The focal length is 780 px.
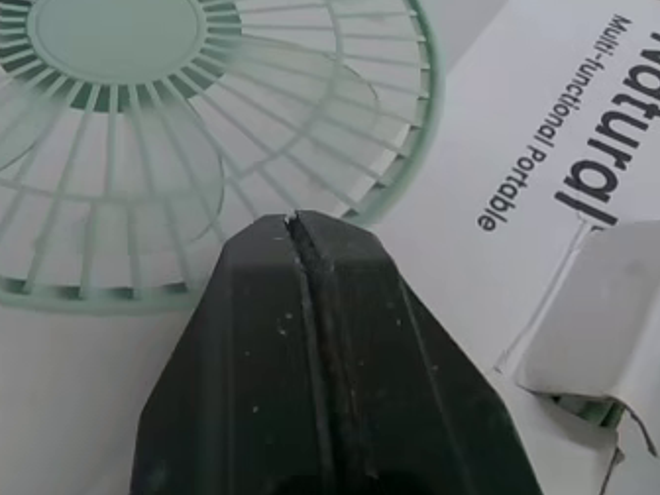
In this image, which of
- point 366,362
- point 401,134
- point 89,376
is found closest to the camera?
point 366,362

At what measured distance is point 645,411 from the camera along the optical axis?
0.311 feet

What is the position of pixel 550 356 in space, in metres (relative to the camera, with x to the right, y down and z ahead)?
(0.028, 0.014, 0.102)

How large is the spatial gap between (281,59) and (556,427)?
69 mm

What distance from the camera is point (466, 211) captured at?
116 millimetres

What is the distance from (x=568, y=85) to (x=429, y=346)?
7.8cm

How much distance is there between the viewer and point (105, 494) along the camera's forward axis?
0.274 ft

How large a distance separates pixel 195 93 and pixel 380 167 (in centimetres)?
3.0

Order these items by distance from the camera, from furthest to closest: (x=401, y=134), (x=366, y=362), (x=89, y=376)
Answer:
1. (x=401, y=134)
2. (x=89, y=376)
3. (x=366, y=362)

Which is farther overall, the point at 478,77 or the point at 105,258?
the point at 478,77

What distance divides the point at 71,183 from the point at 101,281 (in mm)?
16

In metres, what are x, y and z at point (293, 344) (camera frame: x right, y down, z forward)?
(-0.004, 0.009, 0.073)

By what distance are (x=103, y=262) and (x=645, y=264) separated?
0.232 feet

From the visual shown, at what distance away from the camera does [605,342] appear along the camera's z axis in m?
0.100

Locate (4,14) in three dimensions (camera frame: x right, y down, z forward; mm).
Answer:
(-54, -39, 121)

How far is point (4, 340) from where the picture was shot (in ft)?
0.302

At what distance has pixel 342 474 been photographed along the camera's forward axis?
0.063 m

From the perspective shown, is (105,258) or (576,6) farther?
(576,6)

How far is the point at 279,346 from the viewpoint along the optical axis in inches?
2.84

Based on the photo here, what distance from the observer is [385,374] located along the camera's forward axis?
0.068 m

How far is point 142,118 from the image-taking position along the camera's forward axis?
111 millimetres

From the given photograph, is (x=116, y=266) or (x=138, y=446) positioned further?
(x=116, y=266)
